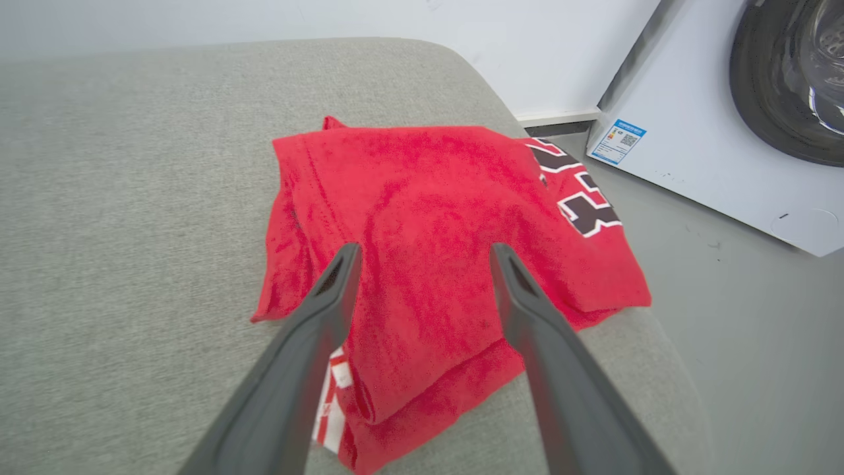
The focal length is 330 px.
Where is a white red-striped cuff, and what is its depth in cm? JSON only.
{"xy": [332, 403], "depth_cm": 14.3}
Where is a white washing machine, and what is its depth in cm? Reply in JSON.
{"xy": [724, 119], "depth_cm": 72.5}
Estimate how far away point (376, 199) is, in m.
0.164
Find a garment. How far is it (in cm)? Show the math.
Pixel: (429, 218)
Edge pixels: (345, 125), (502, 386)
Size in the image = √((502 - 345)² + (386 - 125)²) = 305 px
Actual size ≈ 15.7 cm
Distance = focal length × actual size / size in the image = 330 × 15.7 / 305 = 17.0 cm
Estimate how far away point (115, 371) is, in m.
0.143
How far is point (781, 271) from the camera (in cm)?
87.8
